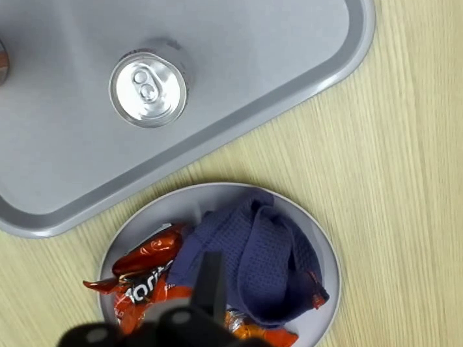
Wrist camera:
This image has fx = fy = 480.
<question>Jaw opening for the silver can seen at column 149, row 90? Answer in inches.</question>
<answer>Looks like 2.2in.</answer>
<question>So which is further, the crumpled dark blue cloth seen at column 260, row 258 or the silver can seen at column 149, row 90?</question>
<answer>The crumpled dark blue cloth is the more distant one.</answer>
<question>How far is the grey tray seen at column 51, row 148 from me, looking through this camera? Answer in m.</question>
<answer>About 0.452m from the camera.</answer>
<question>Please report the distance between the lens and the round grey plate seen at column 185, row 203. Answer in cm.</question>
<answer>Around 48.4cm.</answer>
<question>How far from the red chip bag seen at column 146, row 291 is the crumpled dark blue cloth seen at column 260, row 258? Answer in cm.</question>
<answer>I get 11.1cm.</answer>
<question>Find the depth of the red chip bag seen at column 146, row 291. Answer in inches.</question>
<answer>Around 17.5in.</answer>
